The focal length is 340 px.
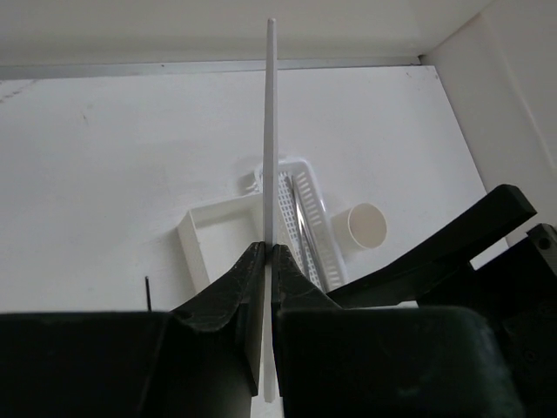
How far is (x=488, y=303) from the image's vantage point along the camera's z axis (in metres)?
0.19

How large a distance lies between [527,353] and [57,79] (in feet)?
1.93

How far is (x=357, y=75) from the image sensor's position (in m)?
0.73

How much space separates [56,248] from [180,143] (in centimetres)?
22.2

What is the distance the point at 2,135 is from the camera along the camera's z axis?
42.6 cm

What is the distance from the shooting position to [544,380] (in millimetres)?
161

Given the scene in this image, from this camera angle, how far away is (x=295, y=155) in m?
0.60

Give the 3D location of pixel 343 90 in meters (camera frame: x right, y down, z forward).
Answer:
(0.128, -0.254, 0.697)

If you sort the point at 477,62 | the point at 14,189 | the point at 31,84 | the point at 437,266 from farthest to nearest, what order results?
the point at 477,62, the point at 31,84, the point at 14,189, the point at 437,266

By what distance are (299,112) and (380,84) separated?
9.43 inches

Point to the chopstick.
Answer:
[268,157]

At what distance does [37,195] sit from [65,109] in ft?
0.42

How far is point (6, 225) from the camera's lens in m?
0.40

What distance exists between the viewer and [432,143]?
2.540ft

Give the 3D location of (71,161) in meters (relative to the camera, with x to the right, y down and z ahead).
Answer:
(-0.280, -0.070, 0.452)

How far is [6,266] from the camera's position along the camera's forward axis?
39.5 cm

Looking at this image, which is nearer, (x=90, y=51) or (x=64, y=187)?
(x=64, y=187)

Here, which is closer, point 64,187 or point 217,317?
point 217,317
